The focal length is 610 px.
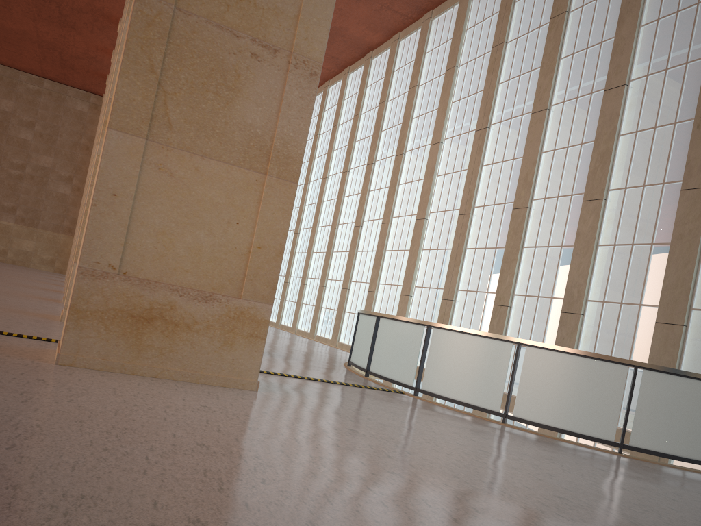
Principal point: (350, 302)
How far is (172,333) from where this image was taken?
943 centimetres

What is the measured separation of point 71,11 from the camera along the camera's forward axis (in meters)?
39.4

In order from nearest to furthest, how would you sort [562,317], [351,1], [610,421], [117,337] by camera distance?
[117,337], [610,421], [562,317], [351,1]

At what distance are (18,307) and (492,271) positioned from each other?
15.4 m

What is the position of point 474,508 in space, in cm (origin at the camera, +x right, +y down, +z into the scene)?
(115, 192, 566)

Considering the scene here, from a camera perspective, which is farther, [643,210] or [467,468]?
[643,210]

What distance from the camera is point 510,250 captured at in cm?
2136

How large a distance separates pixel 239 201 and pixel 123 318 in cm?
258

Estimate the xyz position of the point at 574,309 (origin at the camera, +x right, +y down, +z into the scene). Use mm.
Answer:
(6735, 195, 18199)

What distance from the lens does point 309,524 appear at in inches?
172

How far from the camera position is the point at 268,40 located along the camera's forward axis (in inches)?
385

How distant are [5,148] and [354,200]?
38.2m

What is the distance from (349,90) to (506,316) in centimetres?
2329

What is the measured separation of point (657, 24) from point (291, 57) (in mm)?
13135

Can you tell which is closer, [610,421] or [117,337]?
[117,337]

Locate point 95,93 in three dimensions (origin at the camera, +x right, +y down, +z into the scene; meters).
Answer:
(-24.08, -19.75, 57.20)

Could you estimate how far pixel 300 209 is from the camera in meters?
42.4

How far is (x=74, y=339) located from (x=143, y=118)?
3424 millimetres

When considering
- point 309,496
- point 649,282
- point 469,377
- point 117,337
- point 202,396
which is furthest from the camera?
point 649,282

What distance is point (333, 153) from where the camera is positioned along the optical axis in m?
39.0

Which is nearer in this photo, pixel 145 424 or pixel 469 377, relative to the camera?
pixel 145 424

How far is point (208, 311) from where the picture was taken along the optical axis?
9643 millimetres

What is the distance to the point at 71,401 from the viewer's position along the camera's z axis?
6.66 metres
